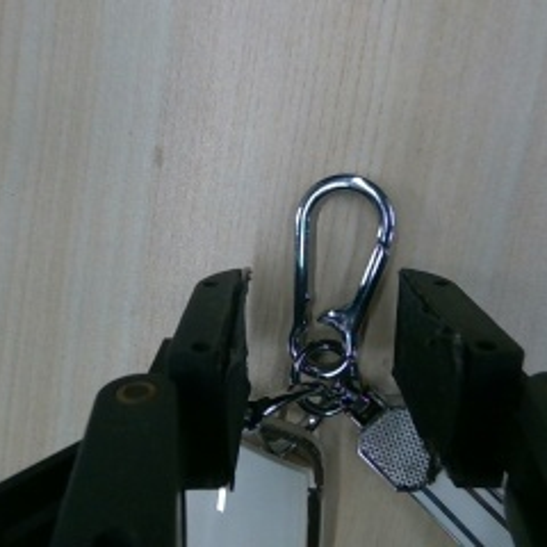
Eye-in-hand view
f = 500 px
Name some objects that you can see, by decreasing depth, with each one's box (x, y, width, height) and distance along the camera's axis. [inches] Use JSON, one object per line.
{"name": "silver metal carabiner", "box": [289, 175, 108, 206], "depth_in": 4.6}
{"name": "silver key fob", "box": [356, 394, 84, 98], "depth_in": 4.4}

